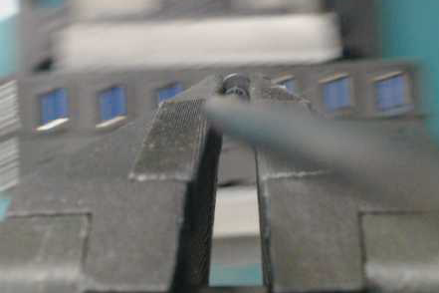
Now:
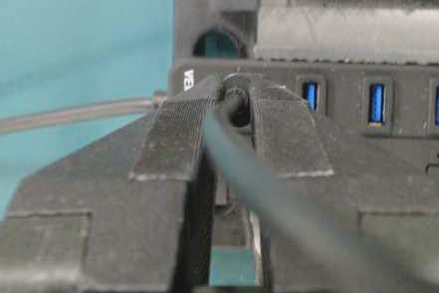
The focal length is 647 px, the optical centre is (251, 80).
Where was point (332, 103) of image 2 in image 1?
[132, 100]
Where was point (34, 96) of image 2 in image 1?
out of view
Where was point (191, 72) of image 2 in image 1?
[9, 82]
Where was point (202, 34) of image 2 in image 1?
[40, 59]
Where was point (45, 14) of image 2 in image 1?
out of view
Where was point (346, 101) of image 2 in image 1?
[143, 97]
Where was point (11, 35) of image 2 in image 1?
out of view
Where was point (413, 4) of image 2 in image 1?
[197, 15]
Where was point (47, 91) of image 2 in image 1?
out of view
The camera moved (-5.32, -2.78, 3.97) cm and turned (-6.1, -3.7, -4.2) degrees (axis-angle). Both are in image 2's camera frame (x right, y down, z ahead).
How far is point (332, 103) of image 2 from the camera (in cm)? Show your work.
Same point in image 1: (132, 100)
Lens distortion: small
Corrected for the turn = (132, 100) rotated by (6.1, 3.7, 4.2) degrees = (176, 24)
Parallax in x = 176 - 332 = -156 px
Pixels from centre = 176 - 251 = -75 px
Depth = (focal length * move right - pixels from centre * move ahead) / parallax = (647 * (-5.32) - (-75) * 3.97) / (-156) = (-3442.04 - (-297.75)) / (-156) = -3144.29 / (-156) = 20.2 cm
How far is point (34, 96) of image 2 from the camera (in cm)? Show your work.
Same point in image 1: out of view, so can't triangulate
Depth by eye: about 25.6 cm
